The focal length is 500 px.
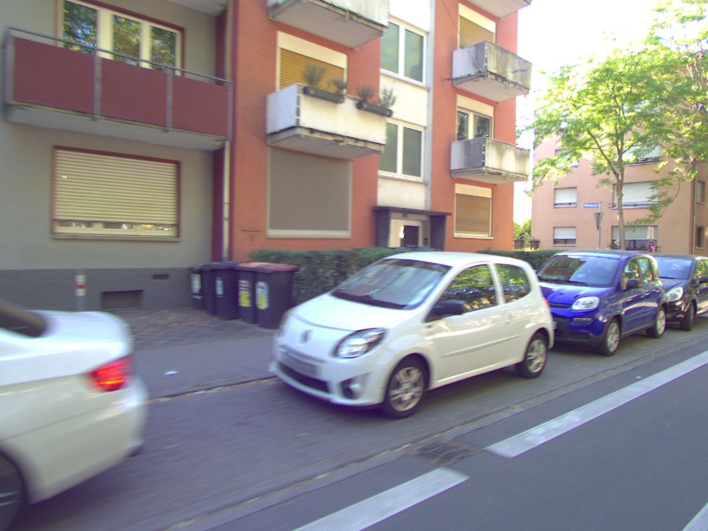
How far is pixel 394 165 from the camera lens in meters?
14.2

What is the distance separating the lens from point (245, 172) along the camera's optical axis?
10.8m

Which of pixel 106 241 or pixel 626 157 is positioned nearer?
pixel 106 241

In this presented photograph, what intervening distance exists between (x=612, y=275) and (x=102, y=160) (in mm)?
9276

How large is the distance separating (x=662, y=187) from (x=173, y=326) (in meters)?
34.4

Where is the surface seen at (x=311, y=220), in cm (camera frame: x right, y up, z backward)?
(-105, 107, -1213)

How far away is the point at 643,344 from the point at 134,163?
974cm

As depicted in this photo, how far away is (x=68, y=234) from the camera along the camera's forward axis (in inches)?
354

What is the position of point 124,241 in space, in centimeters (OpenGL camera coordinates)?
(-447, 45, -965)

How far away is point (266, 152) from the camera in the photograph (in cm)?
1111

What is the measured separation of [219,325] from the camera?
8.44m

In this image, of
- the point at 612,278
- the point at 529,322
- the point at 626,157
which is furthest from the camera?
the point at 626,157

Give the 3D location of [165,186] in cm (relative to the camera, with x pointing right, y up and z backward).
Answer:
(-391, 158, -1025)

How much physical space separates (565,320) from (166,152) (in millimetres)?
8039

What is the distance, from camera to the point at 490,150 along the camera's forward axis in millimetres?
14642

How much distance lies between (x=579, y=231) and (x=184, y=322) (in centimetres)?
3467

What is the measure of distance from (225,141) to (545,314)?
7.24 m

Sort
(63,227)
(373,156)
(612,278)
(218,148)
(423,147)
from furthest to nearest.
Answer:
1. (423,147)
2. (373,156)
3. (218,148)
4. (63,227)
5. (612,278)

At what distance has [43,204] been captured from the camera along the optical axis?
875cm

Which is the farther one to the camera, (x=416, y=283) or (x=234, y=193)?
(x=234, y=193)

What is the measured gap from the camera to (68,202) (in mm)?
9104

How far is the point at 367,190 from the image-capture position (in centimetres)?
1317
